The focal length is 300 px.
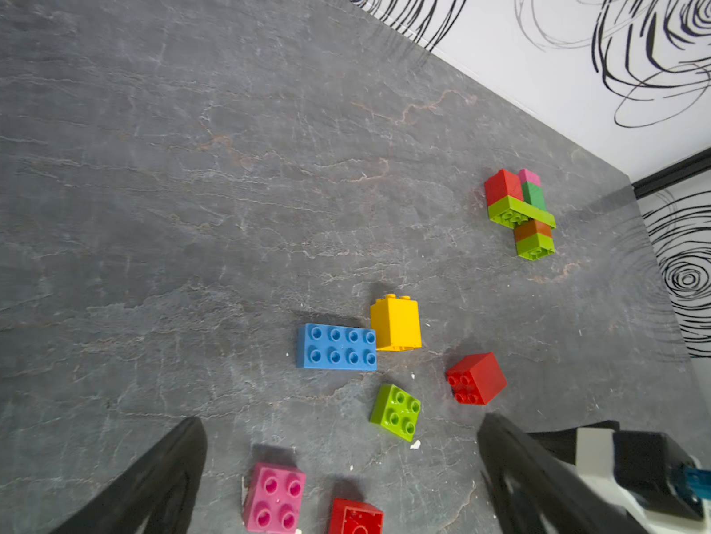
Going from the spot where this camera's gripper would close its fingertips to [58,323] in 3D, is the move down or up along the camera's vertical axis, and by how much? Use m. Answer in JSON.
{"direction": "up", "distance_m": 0.019}

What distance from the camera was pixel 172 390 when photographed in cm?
19.2

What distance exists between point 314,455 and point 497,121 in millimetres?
535

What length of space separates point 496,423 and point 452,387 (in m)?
0.231

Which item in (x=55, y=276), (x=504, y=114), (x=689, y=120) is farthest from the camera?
(x=689, y=120)

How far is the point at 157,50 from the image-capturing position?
0.854 feet

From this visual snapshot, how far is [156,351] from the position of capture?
19.4cm

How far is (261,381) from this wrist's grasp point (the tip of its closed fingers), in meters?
0.144

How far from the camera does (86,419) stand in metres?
0.168

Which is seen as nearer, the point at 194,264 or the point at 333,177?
the point at 194,264

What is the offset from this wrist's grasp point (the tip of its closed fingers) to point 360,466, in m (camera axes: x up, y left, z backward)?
(-0.096, -0.008, -0.141)

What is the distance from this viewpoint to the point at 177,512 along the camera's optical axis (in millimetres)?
79

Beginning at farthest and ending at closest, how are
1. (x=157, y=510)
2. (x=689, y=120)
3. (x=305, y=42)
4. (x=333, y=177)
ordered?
(x=689, y=120), (x=305, y=42), (x=333, y=177), (x=157, y=510)

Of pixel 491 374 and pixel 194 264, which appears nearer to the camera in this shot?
pixel 194 264

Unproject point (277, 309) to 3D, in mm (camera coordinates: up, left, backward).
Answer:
(-33, 65, -242)

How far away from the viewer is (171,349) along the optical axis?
7.83 inches

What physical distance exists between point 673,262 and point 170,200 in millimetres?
943

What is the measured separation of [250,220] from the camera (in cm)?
25.4

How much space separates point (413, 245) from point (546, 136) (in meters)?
0.441

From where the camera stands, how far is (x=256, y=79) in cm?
30.3

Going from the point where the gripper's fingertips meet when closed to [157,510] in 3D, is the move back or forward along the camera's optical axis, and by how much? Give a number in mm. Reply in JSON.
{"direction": "back", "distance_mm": 20}

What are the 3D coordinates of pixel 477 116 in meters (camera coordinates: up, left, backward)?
(0.224, -0.194, -0.488)

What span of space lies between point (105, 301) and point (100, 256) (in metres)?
0.030

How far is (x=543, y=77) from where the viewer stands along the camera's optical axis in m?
0.524

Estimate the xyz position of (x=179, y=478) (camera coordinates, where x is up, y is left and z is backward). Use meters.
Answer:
(-0.055, 0.049, -0.080)

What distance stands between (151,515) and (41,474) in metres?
0.153

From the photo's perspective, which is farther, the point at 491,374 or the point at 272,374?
the point at 491,374
